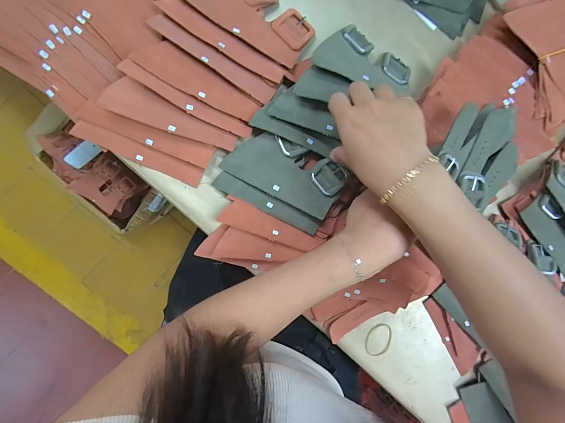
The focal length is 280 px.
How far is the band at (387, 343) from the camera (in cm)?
43.3
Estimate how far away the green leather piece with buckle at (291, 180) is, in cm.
36.5
